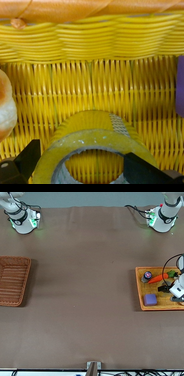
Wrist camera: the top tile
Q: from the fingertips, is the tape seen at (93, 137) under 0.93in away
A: No
